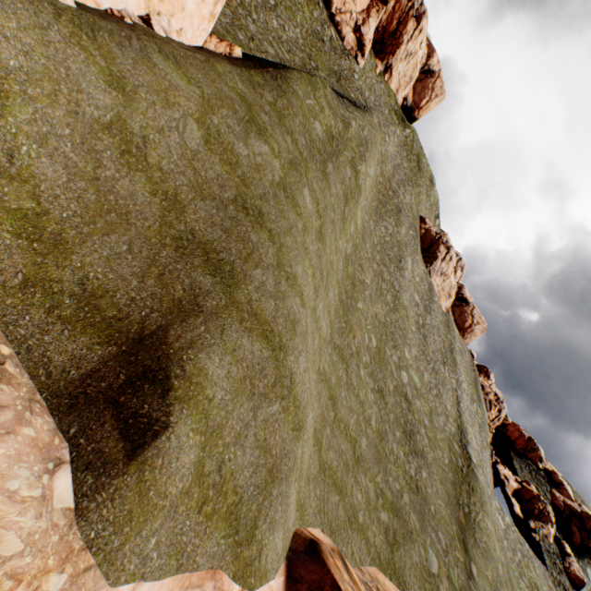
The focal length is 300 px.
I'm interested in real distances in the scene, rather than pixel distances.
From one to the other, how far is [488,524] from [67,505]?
34.5m

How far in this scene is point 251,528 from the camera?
8.65m

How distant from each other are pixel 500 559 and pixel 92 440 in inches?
1535

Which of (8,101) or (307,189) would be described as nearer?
(8,101)

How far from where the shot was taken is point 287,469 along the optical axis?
10133 millimetres

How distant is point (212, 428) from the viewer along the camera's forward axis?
7.88 metres

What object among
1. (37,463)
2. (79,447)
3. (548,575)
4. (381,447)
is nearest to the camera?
(37,463)

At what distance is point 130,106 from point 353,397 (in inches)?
741

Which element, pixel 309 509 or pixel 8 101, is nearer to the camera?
pixel 8 101

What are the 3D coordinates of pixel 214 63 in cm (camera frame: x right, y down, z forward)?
(-374, -1076, 1369)

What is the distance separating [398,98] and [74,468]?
70.5 metres

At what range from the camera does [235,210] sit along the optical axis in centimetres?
1139

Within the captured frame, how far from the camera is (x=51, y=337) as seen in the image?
641 cm

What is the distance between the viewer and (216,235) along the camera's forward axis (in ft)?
33.7

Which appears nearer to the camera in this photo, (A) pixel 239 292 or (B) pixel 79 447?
(B) pixel 79 447

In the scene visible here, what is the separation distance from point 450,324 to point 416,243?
50.5 ft

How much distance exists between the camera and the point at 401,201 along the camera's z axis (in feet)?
153

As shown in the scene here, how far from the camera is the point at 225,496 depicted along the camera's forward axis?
8195mm

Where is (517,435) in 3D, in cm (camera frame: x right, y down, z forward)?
(4472, 2817, 5950)

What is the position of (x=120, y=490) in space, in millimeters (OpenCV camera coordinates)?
(-3505, 3911, 5918)

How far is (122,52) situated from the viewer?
9.25 meters

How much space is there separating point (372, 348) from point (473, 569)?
17.8 metres

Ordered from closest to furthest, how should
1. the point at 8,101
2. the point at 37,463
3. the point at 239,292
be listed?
the point at 37,463, the point at 8,101, the point at 239,292
